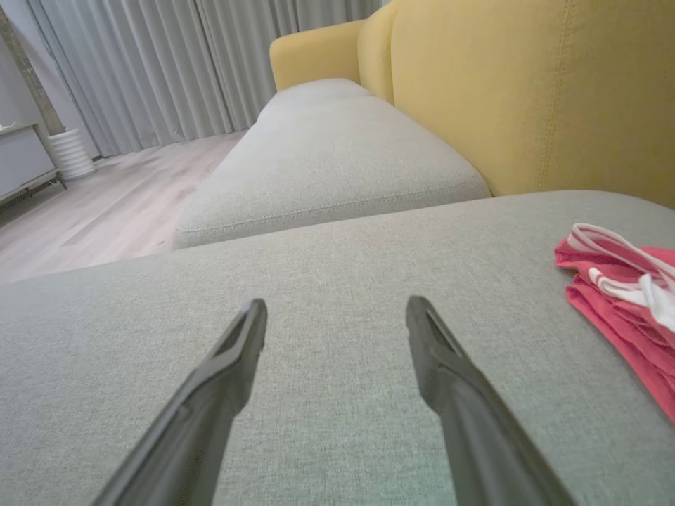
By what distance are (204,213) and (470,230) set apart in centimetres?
44.4

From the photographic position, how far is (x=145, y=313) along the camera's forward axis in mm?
281

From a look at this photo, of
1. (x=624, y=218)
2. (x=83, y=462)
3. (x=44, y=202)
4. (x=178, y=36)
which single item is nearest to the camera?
(x=83, y=462)

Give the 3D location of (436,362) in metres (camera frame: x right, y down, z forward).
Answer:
(0.024, 0.026, 0.081)

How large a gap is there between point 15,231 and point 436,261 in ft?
8.289

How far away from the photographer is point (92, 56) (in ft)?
10.529

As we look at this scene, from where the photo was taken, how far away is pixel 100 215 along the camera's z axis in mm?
1890

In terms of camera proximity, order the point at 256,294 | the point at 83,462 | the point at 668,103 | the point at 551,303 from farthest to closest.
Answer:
the point at 668,103 > the point at 256,294 > the point at 551,303 > the point at 83,462

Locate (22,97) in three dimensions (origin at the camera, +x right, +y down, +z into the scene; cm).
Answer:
(-246.0, -122.5, 267.2)

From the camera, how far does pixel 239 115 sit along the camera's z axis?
3.504m

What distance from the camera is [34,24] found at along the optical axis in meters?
2.982

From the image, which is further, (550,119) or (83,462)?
(550,119)

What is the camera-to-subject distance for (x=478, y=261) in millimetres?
280

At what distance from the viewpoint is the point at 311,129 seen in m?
0.924

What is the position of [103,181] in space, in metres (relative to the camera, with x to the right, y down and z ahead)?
(-1.768, -0.539, 2.614)

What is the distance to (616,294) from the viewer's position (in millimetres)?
199

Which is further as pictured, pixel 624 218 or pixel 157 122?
pixel 157 122

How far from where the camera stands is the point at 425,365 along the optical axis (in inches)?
3.32

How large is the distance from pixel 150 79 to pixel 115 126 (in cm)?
60.6

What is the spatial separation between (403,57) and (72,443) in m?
1.342

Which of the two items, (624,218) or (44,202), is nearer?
(624,218)

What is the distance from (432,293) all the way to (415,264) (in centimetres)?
4.3

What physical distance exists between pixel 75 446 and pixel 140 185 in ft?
8.140
